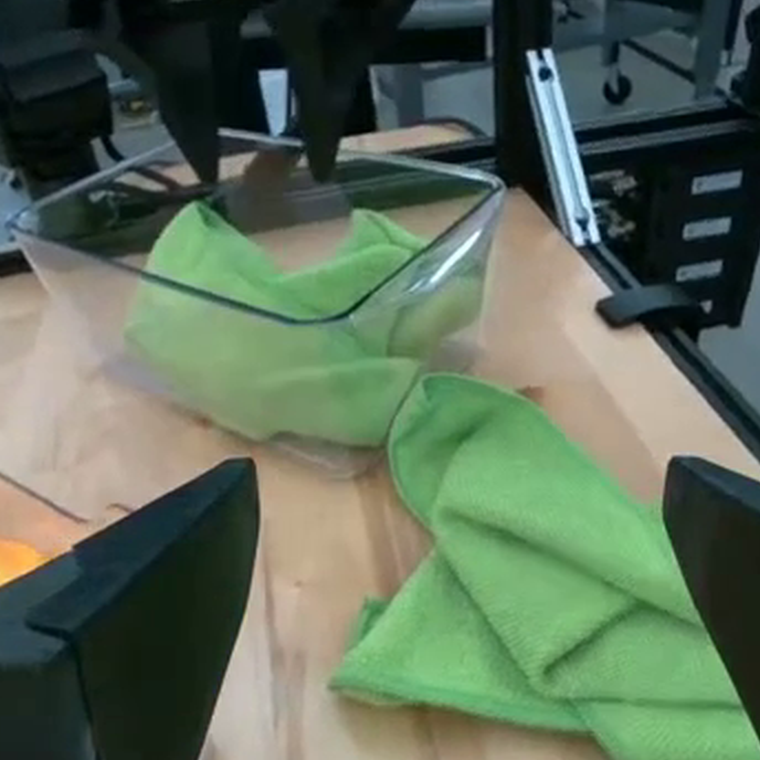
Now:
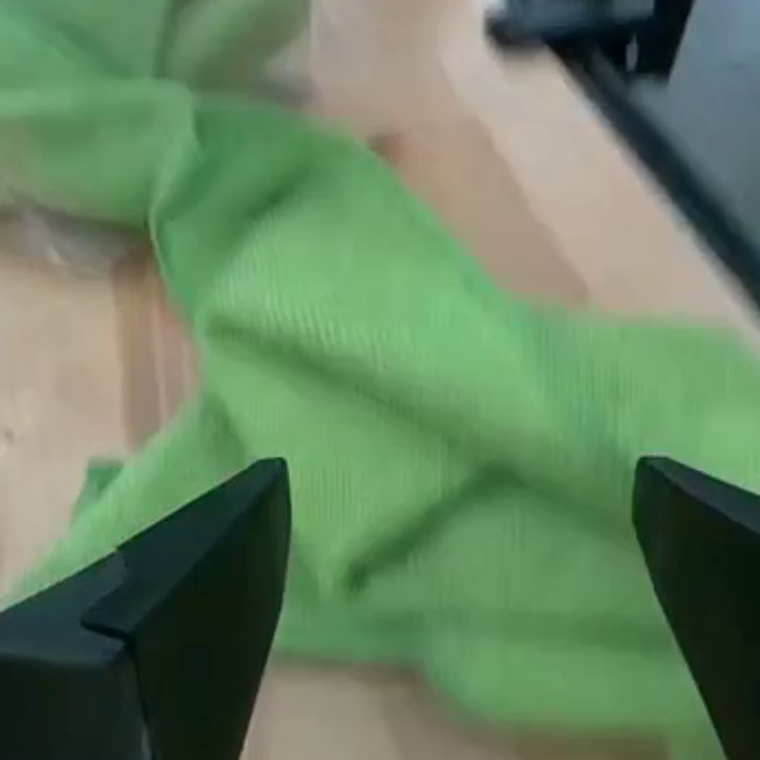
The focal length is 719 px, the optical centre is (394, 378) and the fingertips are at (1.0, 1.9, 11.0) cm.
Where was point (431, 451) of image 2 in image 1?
[595, 593]
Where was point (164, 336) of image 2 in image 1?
[394, 521]
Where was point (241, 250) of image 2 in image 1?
[451, 464]
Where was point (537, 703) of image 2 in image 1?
[673, 754]
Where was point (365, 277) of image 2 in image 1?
[543, 487]
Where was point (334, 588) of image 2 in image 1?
[538, 682]
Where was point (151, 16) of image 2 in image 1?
[390, 318]
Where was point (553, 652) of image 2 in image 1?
[678, 720]
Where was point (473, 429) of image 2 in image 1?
[618, 578]
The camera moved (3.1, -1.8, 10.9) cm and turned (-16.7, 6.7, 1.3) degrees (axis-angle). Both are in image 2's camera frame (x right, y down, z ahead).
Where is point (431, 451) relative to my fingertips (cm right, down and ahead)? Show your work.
Match in image 1: (595, 593)
Lens distortion: small
Corrected for the turn = (595, 593) rotated by (16.7, -6.7, -1.3) degrees = (502, 371)
Shift in y = 371 - 451 = -80 px
Pixels from centre = 371 - 378 = -7 px
Depth = (focal length × move down - pixels from centre × move ahead) / shift = (719 × (-1.8) - (-7) × 10.9) / (-80) = (-1294.2 - (-76.3)) / (-80) = -1217.9 / (-80) = 15.2 cm
Right of the camera = (x - centre x) × depth / focal length = (431 - 394) × 15.2 / 719 = 0.8 cm
Down from the camera = (y - centre y) × depth / focal length = (451 - 378) × 15.2 / 719 = 1.5 cm
From the fingertips = (right, down, depth) - fingertips = (0.8, 1.5, 15.2) - (1.0, 1.9, 11.0) = (-0.2, -0.4, 4.2) cm
Would the fingertips close on that exact spot? no
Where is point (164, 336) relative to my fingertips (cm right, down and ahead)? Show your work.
Match in image 1: (394, 521)
Lens distortion: small
Corrected for the turn = (394, 521) rotated by (16.7, -6.7, -1.3) degrees = (310, 310)
Shift in x = 310 - 164 = 146 px
Pixels from centre = 310 - 394 = -84 px
Depth = (focal length × move right - pixels from centre × move ahead) / shift = (719 × 3.1 - (-84) × 10.9) / 146 = (2228.9 - (-915.6)) / 146 = 3144.5 / 146 = 21.5 cm
Right of the camera = (x - centre x) × depth / focal length = (164 - 394) × 21.5 / 719 = -6.9 cm
Down from the camera = (y - centre y) × depth / focal length = (336 - 378) × 21.5 / 719 = -1.3 cm
From the fingertips = (right, down, depth) - fingertips = (-6.9, -1.3, 21.5) - (1.0, 1.9, 11.0) = (-7.9, -3.2, 10.5) cm
Would the fingertips close on that exact spot? no
